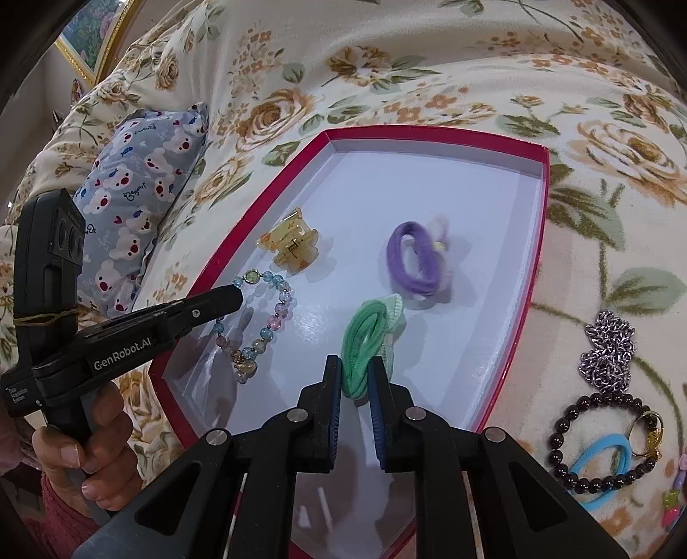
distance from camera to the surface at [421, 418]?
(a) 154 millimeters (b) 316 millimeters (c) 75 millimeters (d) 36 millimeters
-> c
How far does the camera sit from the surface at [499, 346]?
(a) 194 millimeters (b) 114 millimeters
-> b
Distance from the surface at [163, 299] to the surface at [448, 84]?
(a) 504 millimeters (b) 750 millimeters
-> a
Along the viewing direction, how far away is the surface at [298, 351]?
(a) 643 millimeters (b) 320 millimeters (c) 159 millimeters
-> c
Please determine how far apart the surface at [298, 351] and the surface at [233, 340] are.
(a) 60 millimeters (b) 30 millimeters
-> a
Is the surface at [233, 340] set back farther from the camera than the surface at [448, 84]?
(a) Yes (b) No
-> b
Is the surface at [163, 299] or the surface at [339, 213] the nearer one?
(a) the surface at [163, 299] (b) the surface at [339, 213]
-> b
